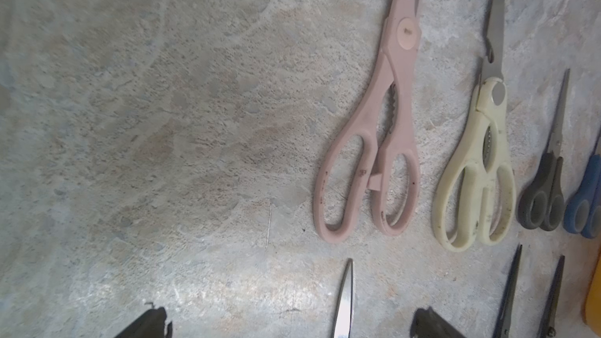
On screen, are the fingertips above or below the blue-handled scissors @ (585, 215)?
Below.
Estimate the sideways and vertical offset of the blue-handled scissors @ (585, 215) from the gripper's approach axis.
Right 294 mm, then down 70 mm.
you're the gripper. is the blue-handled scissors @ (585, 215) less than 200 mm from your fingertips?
No.
